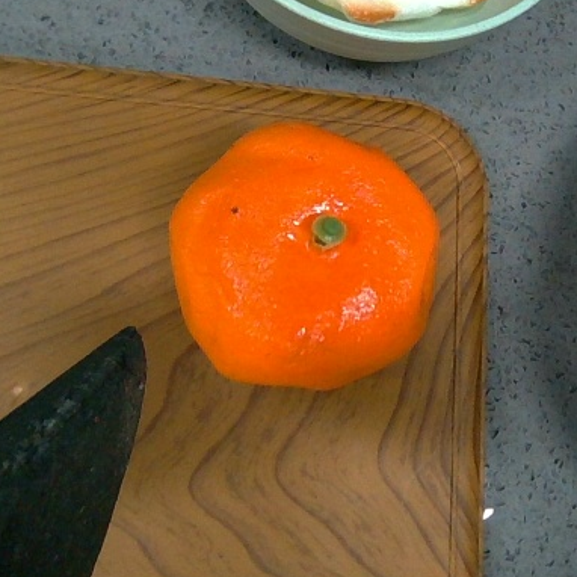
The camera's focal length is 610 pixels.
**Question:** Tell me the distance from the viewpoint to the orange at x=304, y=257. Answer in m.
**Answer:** 0.141

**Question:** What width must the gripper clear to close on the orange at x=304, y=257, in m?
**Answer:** 0.066

